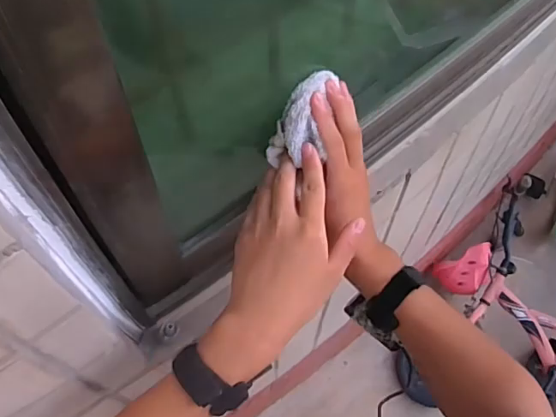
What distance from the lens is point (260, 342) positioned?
15.31 inches

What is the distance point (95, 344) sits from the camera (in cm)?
41.3

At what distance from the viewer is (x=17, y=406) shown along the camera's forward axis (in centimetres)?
39.6

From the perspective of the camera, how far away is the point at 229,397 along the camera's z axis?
0.383m

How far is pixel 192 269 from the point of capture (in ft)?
1.800

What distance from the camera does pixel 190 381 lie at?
0.373 m
